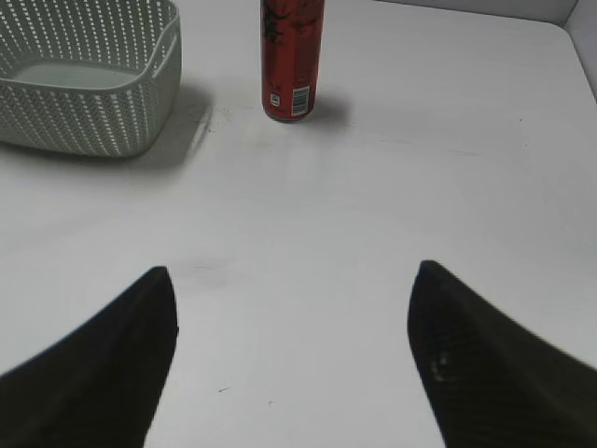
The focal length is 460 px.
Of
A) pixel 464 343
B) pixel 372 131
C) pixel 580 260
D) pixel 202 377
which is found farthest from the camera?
pixel 372 131

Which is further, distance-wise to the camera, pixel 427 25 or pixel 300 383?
pixel 427 25

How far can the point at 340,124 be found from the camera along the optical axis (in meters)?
0.465

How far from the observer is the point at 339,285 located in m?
0.348

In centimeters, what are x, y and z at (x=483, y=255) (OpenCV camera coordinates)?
(14.7, 3.9, 37.0)

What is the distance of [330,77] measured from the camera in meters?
0.514

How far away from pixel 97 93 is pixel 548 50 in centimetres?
51.7

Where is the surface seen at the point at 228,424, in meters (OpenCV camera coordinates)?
(-0.045, 0.134, 0.284)

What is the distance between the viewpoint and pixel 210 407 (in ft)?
0.948

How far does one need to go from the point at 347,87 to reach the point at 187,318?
30.6 centimetres

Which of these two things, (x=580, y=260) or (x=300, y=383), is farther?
(x=580, y=260)

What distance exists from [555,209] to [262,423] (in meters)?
0.304

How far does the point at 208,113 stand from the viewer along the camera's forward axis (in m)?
0.466

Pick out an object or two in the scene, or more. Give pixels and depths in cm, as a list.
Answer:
- cola [294,57]: 40.4 cm
- basket [93,80]: 48.7 cm

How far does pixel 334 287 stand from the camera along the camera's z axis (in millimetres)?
346

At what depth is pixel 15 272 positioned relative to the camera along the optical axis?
1.128 feet

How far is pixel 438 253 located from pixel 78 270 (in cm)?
27.9

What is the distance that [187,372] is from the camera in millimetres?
302
